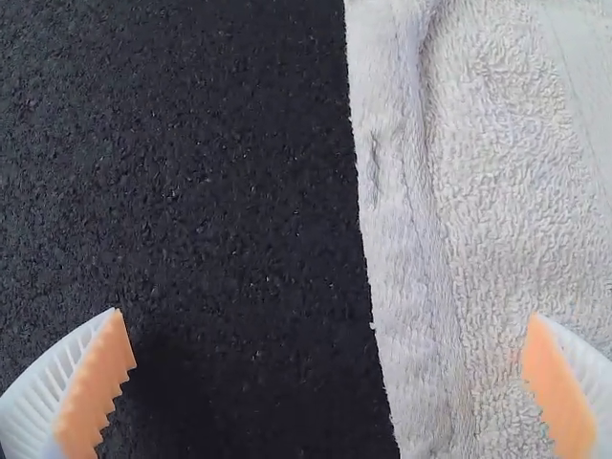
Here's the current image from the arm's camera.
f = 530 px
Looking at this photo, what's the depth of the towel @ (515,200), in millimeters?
118 mm.
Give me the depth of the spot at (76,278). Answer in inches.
Approximately 4.4 in.
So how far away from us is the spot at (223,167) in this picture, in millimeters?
The camera is 119 mm from the spot at (223,167).
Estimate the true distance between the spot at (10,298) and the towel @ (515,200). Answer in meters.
About 0.128 m, straight-line.
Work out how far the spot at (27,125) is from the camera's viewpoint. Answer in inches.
That's 4.8 in.
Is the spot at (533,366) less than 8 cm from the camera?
No.
